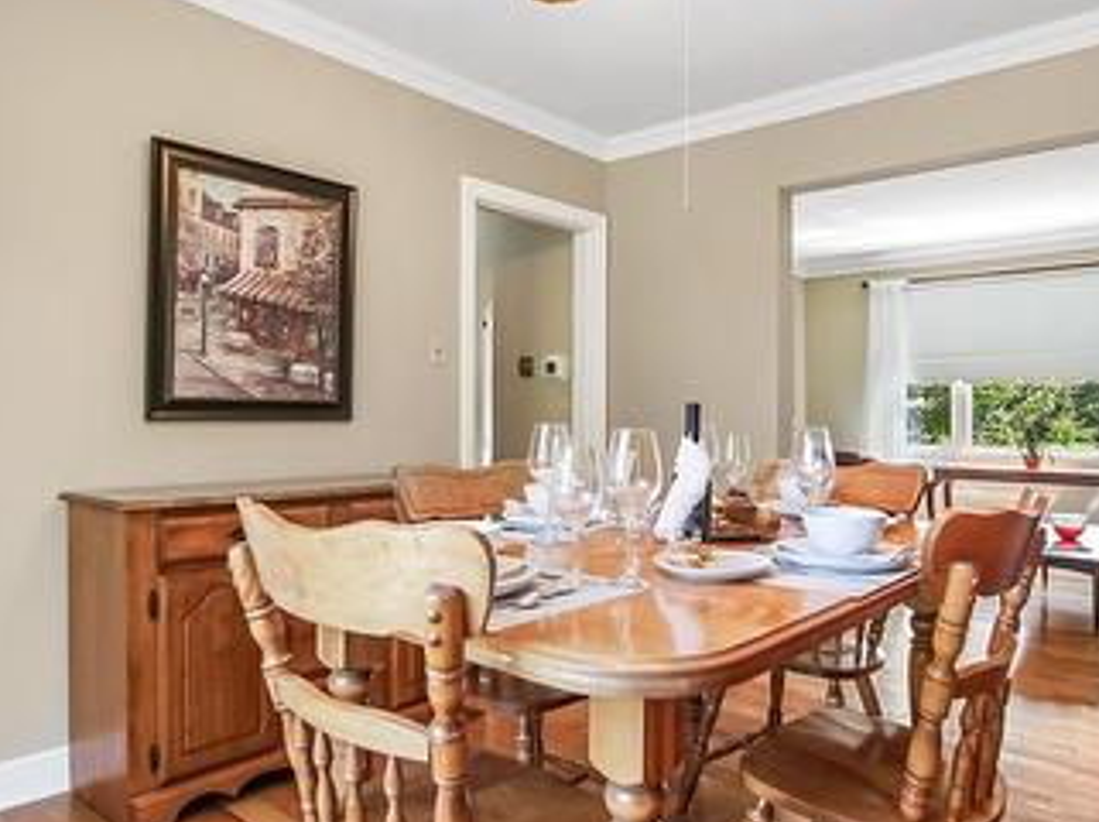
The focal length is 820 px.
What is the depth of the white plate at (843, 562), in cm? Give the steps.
Opposite edges: (772, 556), (910, 563)
Physical size ≈ 24.3 cm
Size in pixels = √((910 − 772)² + (563 − 556)²) = 138 px
Distance from the camera = focal length × physical size / size in pixels = 820 × 24.3 / 138 = 144.4 cm
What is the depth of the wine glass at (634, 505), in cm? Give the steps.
Opposite edges: (633, 427), (633, 583)
Physical size ≈ 28.8 cm
Size in pixels = 583 − 427 = 156 px
Distance from the camera = focal length × physical size / size in pixels = 820 × 28.8 / 156 = 151.4 cm
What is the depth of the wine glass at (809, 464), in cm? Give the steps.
Opposite edges: (809, 425), (806, 510)
Physical size ≈ 18.9 cm
Size in pixels = √((809 − 806)² + (510 − 425)²) = 85 px
Distance from the camera = focal length × physical size / size in pixels = 820 × 18.9 / 85 = 182.3 cm
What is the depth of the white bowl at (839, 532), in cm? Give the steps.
Opposite edges: (802, 520), (887, 520)
Physical size ≈ 15.3 cm
Size in pixels = 887 − 802 = 85 px
Distance from the camera = focal length × physical size / size in pixels = 820 × 15.3 / 85 = 147.6 cm
